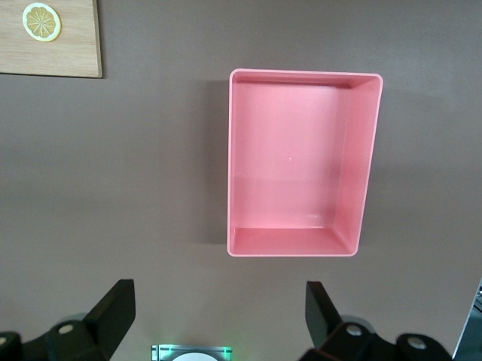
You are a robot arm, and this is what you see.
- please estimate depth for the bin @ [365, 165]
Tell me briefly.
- 19.6 inches from the camera.
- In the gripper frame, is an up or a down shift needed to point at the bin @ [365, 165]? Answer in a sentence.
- Move the gripper up.
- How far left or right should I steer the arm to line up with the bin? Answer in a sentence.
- It's 8.8 inches to the right.
